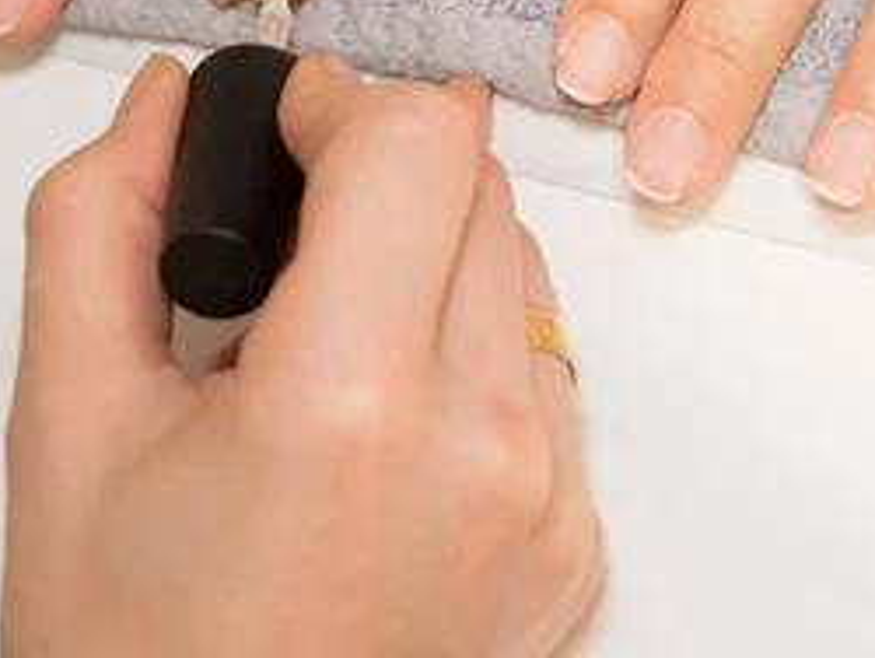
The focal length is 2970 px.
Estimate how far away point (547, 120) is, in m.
0.490
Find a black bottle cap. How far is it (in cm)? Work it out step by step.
Location: (232, 187)
Edge pixels: (215, 316), (246, 47)
Span in the image = sqrt((246 - 215)^2 + (316 - 47)^2) = 271 px
Real span ≈ 3.9 cm
Distance from the camera = focal length * real span / span in the image = 2970 * 3.9 / 271 = 42.7 cm
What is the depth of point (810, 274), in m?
0.469
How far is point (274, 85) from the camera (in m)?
0.446
